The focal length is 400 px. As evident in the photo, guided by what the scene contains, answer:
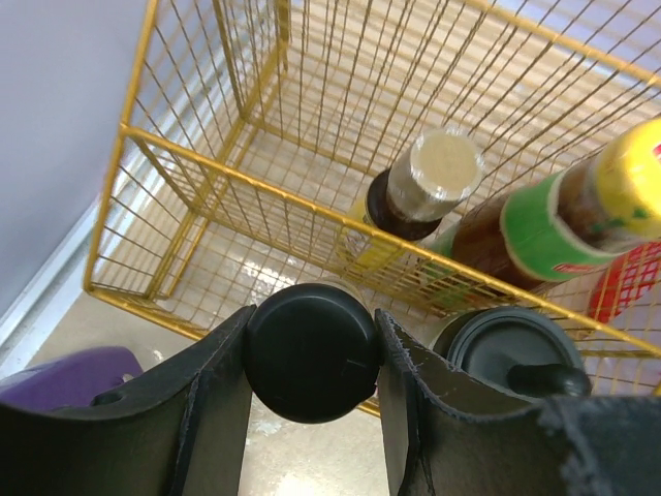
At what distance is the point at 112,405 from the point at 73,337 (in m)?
0.276

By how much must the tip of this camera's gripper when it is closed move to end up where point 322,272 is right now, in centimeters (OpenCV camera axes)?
(-0.3, -0.8, 16.9)

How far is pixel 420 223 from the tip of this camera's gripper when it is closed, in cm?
5.9

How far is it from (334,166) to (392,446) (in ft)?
0.863

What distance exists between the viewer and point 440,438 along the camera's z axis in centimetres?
5.9

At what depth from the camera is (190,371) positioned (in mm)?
88

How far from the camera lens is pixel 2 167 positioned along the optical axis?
0.255 metres

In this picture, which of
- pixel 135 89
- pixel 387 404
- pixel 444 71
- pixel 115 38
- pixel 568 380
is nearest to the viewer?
pixel 387 404

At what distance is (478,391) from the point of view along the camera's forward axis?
0.077 m

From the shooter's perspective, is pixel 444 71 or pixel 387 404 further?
pixel 444 71

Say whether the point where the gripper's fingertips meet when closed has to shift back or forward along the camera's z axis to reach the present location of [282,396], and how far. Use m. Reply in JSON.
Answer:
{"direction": "back", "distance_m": 0.033}

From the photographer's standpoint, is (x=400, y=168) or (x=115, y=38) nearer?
(x=400, y=168)

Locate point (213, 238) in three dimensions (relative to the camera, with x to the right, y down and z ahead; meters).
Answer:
(-0.097, -0.010, 0.316)

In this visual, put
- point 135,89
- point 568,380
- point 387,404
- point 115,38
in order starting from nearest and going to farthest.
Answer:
point 387,404, point 568,380, point 135,89, point 115,38

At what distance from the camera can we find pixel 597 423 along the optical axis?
0.106 ft

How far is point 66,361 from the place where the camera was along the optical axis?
9.16 inches

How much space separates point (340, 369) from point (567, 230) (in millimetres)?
86

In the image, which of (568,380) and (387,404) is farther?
(568,380)

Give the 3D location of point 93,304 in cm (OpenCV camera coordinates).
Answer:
(-18.3, 4.0, 30.0)

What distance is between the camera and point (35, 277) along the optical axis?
0.309 m

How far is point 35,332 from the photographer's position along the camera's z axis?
29.8 cm

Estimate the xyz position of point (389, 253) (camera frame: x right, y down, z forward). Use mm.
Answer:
(25, 1, 190)

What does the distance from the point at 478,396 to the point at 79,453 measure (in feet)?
0.204

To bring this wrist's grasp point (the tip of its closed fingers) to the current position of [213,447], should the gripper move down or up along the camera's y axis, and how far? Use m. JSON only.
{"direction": "down", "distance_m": 0.020}

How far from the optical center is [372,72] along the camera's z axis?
0.354 metres

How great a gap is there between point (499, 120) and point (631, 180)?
0.900 feet

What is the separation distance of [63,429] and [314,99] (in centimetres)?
33.6
